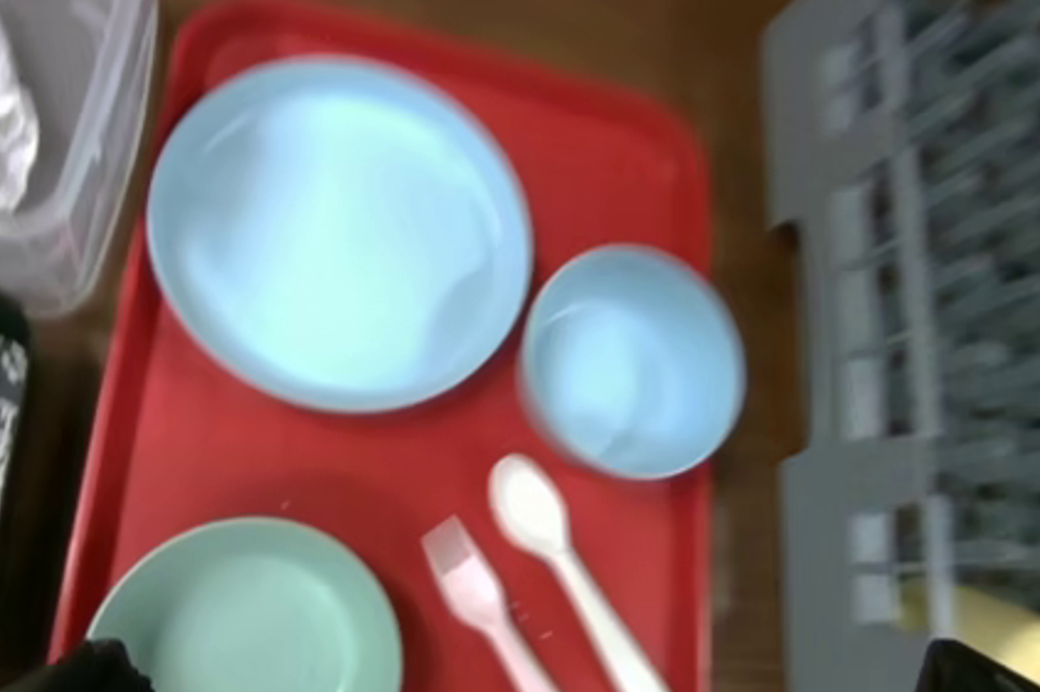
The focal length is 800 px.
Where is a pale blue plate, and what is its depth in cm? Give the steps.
Location: (343, 230)
Edges: (149, 235), (528, 235)
Size in the image = 528 − 149 = 379 px
True size ≈ 18.2 cm
Distance = focal length × true size / size in the image = 800 × 18.2 / 379 = 38.4 cm
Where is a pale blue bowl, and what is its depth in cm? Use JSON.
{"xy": [634, 358], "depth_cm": 44.7}
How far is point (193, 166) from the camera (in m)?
0.383
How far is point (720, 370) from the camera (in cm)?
42.2
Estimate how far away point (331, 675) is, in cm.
35.2
